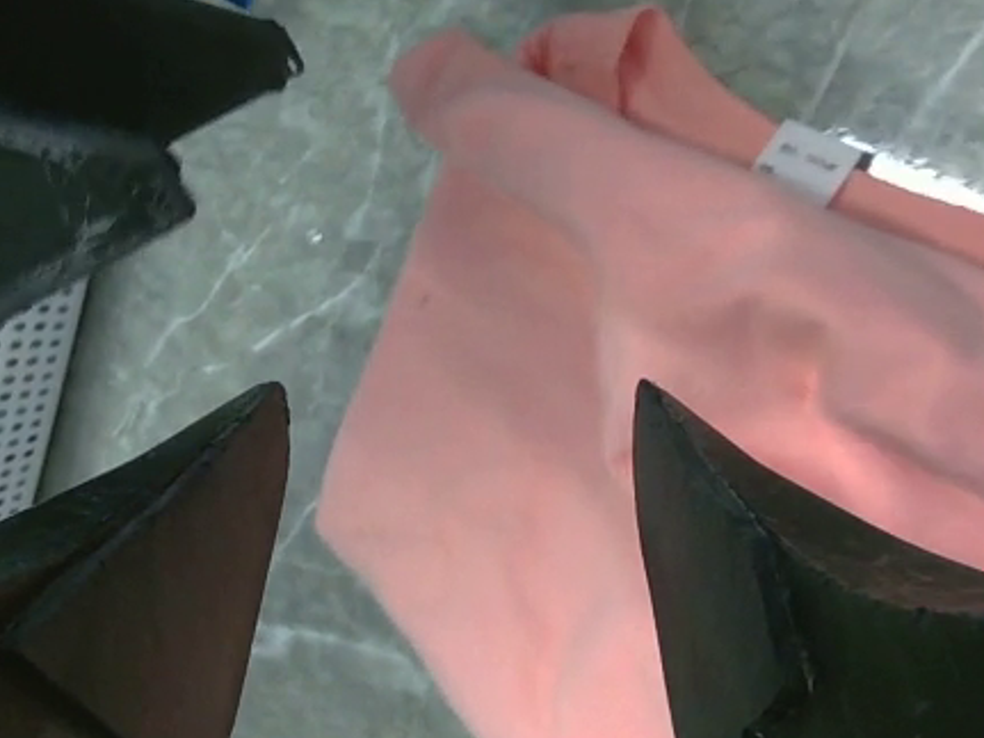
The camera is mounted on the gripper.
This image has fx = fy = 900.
Q1. With a tolerance of 4 centimeters, is the gripper pointed at the white label @ (802,158)?
a. No b. Yes
A1. a.

Q2. How far forward along the gripper's pointing direction does the lighter pink tee sit relative to the gripper's fingertips (cm)? A rough figure will do.
A2. 3 centimeters

Q3. lateral delta fingertips to the lighter pink tee
a. right: 11 centimeters b. left: 11 centimeters
A3. a.

Q4. Work out how far the white label @ (802,158) is from the camera's viewpoint.
a. 2 centimeters b. 25 centimeters c. 5 centimeters d. 11 centimeters
A4. b.

